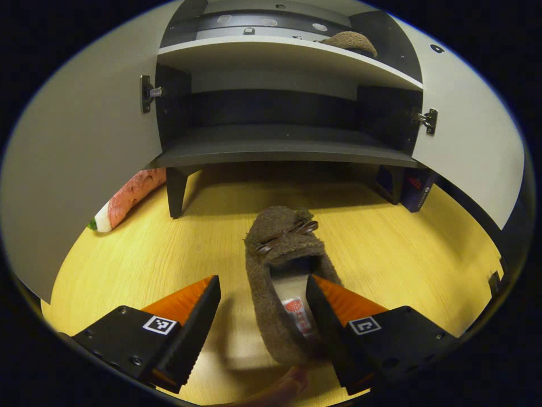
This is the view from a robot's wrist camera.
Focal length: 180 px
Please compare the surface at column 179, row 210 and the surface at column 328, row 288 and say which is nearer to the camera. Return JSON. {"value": "surface at column 328, row 288"}
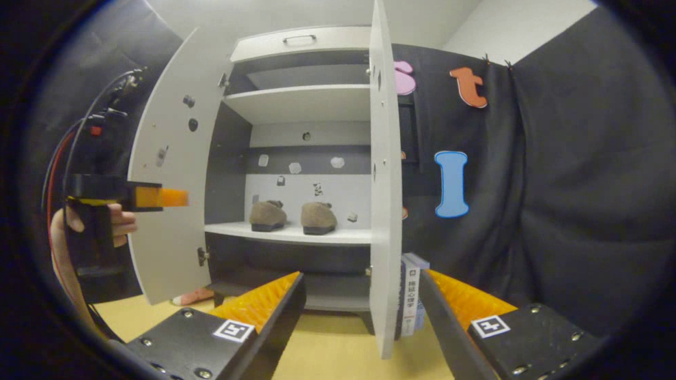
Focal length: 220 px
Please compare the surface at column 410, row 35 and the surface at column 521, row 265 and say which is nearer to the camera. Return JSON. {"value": "surface at column 521, row 265"}
